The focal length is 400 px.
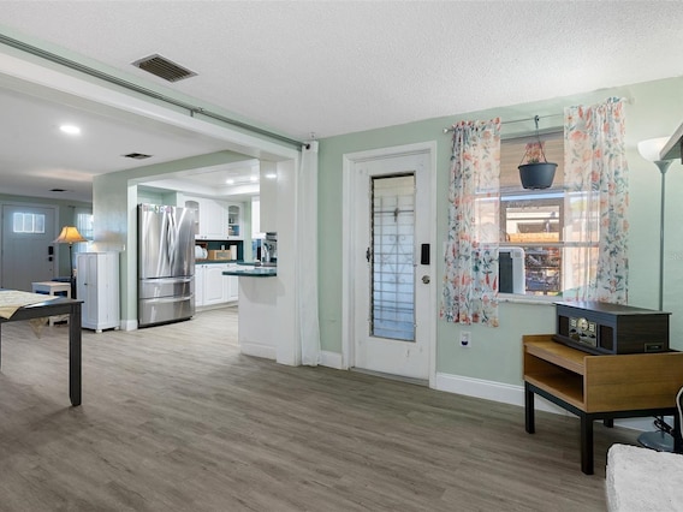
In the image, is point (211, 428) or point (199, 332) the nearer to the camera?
point (211, 428)

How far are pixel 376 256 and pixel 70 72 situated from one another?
9.27 feet

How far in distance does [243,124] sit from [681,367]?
343cm

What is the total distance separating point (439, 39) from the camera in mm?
2250

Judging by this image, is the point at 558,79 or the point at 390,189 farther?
the point at 390,189

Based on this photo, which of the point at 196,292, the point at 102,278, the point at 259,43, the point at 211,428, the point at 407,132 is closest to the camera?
the point at 259,43

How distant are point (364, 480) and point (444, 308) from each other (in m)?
1.70

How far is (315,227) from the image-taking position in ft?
14.0

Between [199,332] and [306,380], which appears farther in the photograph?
[199,332]

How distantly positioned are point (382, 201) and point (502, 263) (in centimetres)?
126

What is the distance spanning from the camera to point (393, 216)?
3.96 m

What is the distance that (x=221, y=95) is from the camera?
3.05 metres

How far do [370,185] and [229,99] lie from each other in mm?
1600

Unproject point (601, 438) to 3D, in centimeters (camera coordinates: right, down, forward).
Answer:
(170, 119, 271)

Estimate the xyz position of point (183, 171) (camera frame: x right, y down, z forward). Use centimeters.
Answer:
(-215, -115, 541)

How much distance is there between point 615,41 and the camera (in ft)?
7.58

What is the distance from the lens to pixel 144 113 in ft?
8.96

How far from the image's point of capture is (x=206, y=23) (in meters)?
2.07

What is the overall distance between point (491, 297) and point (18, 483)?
325 centimetres

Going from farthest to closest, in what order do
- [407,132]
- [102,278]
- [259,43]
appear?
[102,278]
[407,132]
[259,43]

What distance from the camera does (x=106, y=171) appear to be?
6125 mm

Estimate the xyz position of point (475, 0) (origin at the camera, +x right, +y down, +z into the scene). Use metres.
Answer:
(0.62, -1.19, 1.91)

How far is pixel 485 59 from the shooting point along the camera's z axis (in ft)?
8.23
